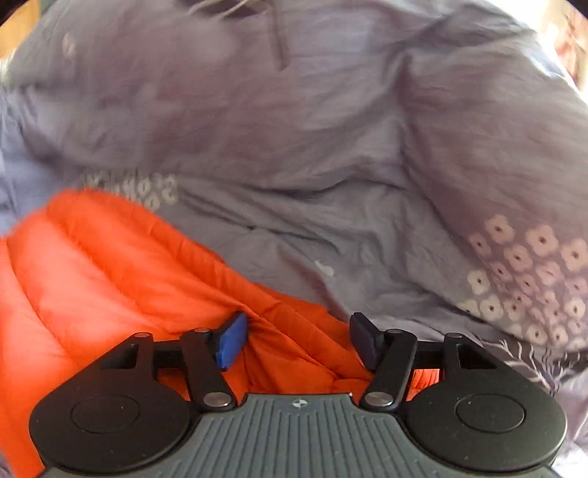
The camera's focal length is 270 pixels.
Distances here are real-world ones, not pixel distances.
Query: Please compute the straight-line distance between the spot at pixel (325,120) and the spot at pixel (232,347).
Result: 20.9 cm
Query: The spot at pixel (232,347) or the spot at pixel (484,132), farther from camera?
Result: the spot at pixel (484,132)
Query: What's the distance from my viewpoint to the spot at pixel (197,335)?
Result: 9.0 cm
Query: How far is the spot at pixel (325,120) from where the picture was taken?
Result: 23.1 cm
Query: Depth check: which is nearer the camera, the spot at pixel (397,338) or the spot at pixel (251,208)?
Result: the spot at pixel (397,338)
